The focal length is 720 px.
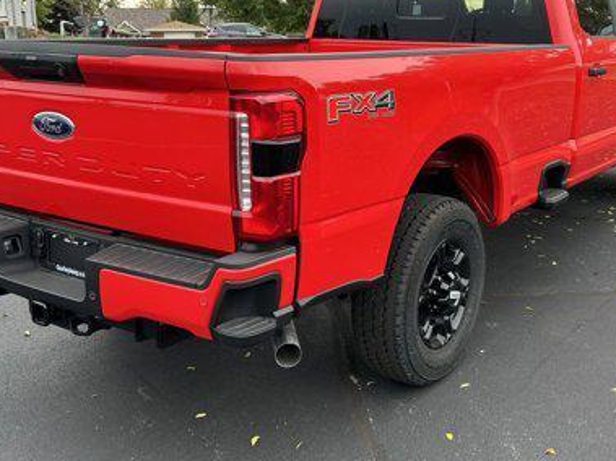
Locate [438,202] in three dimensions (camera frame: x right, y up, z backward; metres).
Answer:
(0.56, 0.12, -3.06)

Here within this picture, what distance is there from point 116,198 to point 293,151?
0.71 meters

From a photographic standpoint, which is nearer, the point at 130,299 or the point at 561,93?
the point at 130,299

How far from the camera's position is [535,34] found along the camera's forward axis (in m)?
4.10

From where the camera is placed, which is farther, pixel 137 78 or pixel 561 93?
pixel 561 93

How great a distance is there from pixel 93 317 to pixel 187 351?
1.17m

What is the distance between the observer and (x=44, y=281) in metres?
2.72

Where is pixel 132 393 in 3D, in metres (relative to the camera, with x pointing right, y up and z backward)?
(-0.79, -0.73, -3.34)

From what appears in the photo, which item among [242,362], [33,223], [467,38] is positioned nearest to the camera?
[33,223]

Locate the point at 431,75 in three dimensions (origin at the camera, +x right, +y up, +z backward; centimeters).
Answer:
(49, 61, -277)

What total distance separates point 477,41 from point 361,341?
2219 mm

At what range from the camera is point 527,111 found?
3.54 metres

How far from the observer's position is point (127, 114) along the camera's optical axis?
2.41 metres

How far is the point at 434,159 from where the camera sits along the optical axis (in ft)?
10.8

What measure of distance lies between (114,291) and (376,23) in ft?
9.82

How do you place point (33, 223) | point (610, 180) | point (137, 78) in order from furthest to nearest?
point (610, 180)
point (33, 223)
point (137, 78)

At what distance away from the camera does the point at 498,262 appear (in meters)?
4.97

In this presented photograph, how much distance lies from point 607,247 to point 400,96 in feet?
10.8

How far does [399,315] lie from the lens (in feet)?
9.61

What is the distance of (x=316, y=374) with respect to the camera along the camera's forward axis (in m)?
3.47

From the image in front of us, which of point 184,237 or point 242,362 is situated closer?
point 184,237

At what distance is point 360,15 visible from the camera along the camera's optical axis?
15.7 feet

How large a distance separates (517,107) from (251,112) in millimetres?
1766
